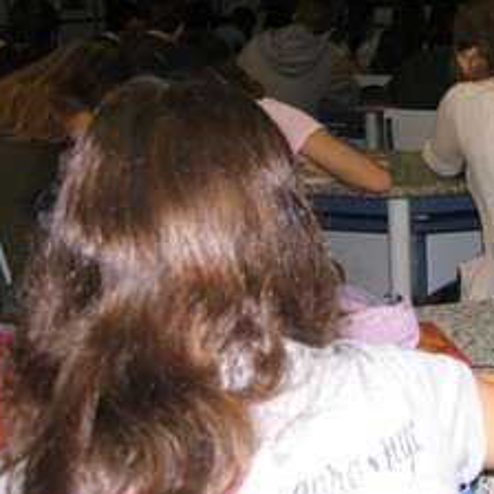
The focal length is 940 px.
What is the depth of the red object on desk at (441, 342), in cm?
125.9
